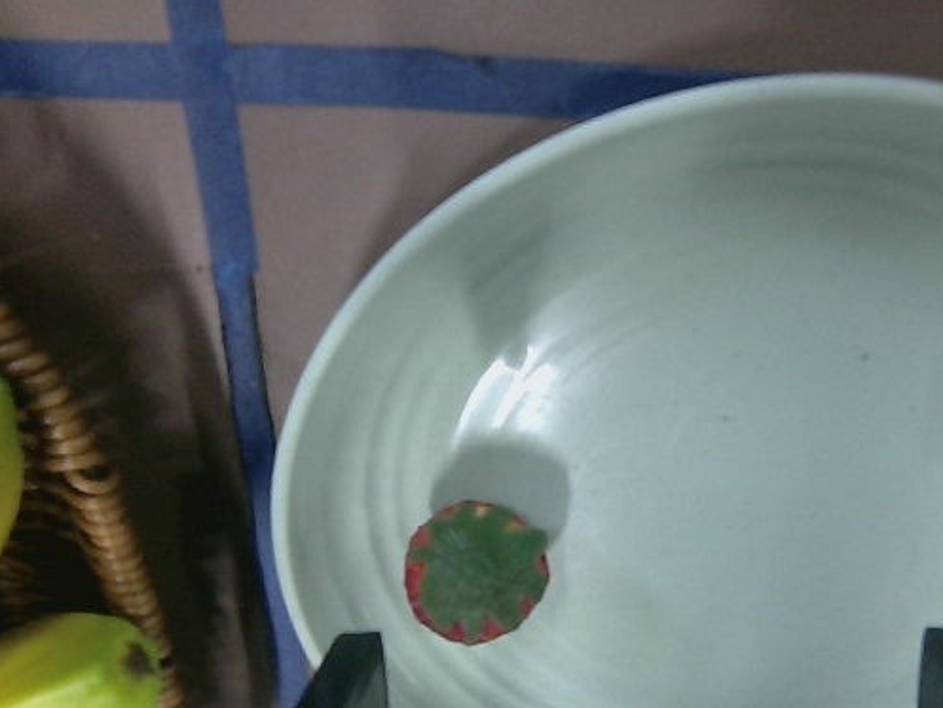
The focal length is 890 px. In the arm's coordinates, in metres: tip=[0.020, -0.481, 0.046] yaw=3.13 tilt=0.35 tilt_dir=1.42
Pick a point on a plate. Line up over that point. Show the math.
Plate: pixel (809, 350)
Going straight down, the gripper lands at: (650, 511)
Offset right in the image ≈ 0.030 m
Offset up in the image ≈ 0.039 m
Image right, in the arm's axes = (cos(yaw), sin(yaw)) = (cos(3.13), sin(3.13)) = (-1.000, 0.012)
Image up, in the arm's axes = (-sin(yaw), cos(yaw)) = (-0.012, -1.000)
Move = offset right · image right + offset up · image up = 0.030 · (-1.000, 0.012) + 0.039 · (-0.012, -1.000) = (-0.030, -0.039) m
Goal = tip + move = (0.020, -0.481) + (-0.030, -0.039) = (-0.010, -0.520) m
Distance to move = √((-0.030)² + (-0.039)²) = 0.049 m
Lined up before moving (within 0.02 m)? 0.049 ≥ 0.02, so no
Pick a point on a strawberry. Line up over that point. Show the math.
Strawberry: pixel (477, 558)
Going straight down, the gripper lands at: (650, 511)
Offset right in the image ≈ -0.036 m
Offset up in the image ≈ -0.003 m
Image right, in the arm's axes = (cos(yaw), sin(yaw)) = (cos(3.13), sin(3.13)) = (-1.000, 0.012)
Image up, in the arm's axes = (-sin(yaw), cos(yaw)) = (-0.012, -1.000)
Move = offset right · image right + offset up · image up = -0.036 · (-1.000, 0.012) + (-0.003) · (-0.012, -1.000) = (0.036, 0.003) m
Goal = tip + move = (0.020, -0.481) + (0.036, 0.003) = (0.056, -0.478) m
Distance to move = √(0.036² + 0.003²) = 0.036 m
Lined up before moving (within 0.02 m)? 0.036 ≥ 0.02, so no
